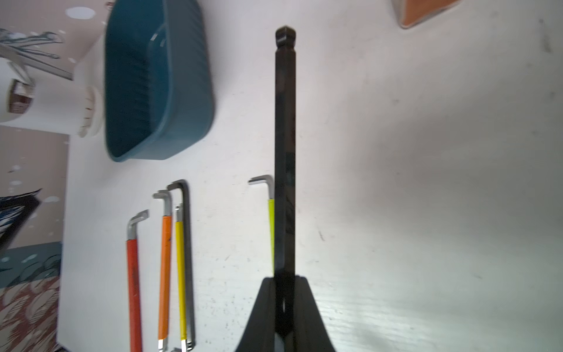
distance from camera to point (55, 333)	51.7 cm.
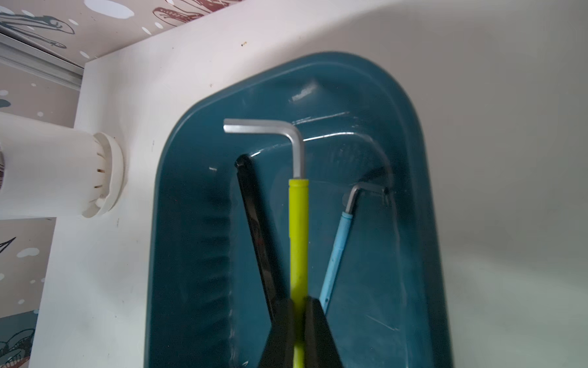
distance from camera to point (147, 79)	30.6 cm.
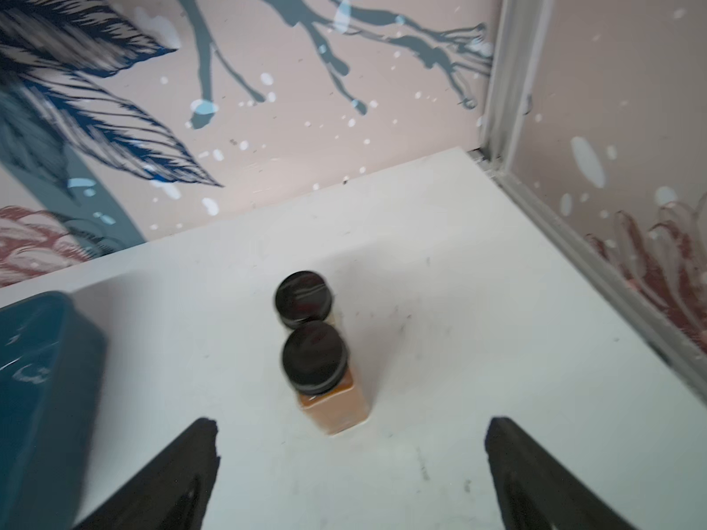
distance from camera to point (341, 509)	22.4 cm.
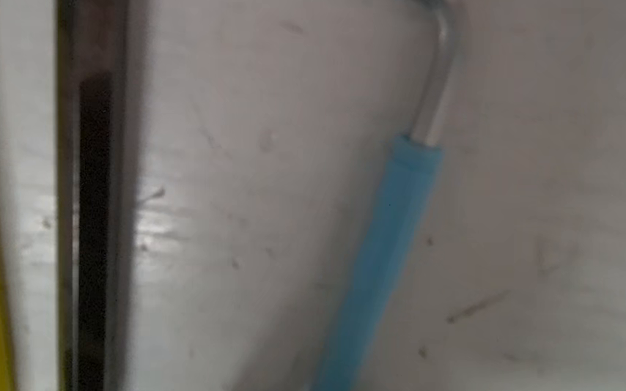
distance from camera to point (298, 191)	7.5 cm.
